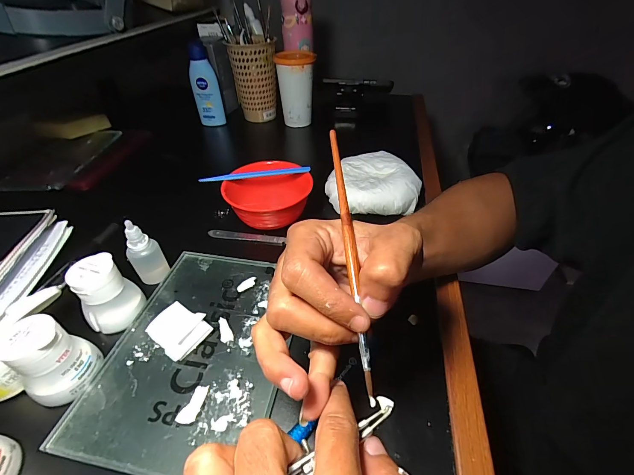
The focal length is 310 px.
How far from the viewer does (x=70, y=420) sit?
0.235 m

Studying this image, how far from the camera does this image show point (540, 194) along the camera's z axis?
305 mm

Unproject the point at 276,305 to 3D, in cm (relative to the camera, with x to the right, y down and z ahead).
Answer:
(-2.2, 3.8, 17.3)

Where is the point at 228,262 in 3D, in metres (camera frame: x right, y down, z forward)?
(-0.100, 0.028, 0.352)

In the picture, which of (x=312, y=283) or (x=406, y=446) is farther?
(x=406, y=446)

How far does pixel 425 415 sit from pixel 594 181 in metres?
0.237

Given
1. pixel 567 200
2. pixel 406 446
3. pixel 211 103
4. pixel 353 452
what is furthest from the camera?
pixel 211 103

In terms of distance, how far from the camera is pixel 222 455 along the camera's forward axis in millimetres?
137

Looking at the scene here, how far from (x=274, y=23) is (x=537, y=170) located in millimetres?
537

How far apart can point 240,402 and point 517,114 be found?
4.041 ft

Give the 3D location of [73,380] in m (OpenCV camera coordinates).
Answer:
(-0.189, 0.111, 0.243)

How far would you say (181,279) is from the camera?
336 mm

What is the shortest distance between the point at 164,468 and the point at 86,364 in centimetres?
10.6

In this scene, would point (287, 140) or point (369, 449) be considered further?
point (287, 140)

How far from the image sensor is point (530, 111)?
1.040m

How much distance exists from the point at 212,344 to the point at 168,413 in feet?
0.199

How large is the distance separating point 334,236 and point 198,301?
186mm

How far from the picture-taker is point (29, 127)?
21.63 inches

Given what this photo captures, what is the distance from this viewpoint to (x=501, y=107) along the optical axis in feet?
3.465

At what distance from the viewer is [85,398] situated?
0.807 feet

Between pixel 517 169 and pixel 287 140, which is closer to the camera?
pixel 517 169

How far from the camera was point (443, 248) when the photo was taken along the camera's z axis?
0.280 m

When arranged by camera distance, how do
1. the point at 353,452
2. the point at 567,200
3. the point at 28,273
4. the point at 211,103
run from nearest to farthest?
the point at 353,452, the point at 567,200, the point at 28,273, the point at 211,103
